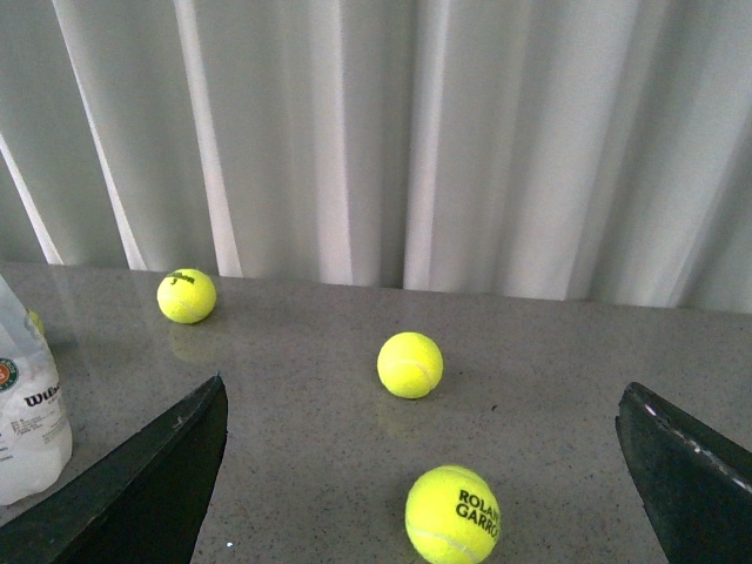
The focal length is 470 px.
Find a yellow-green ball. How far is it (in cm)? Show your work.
Location: (411, 363)
Opposite edges: (377, 366), (442, 366)
Size in the image = 442 - 377 = 65 px
Actual size ~ 6.5 cm
Depth = focal length * actual size / size in the image = 470 * 6.5 / 65 = 47.0 cm
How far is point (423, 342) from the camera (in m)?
0.47
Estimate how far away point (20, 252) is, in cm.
72.5
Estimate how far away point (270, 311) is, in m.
0.62
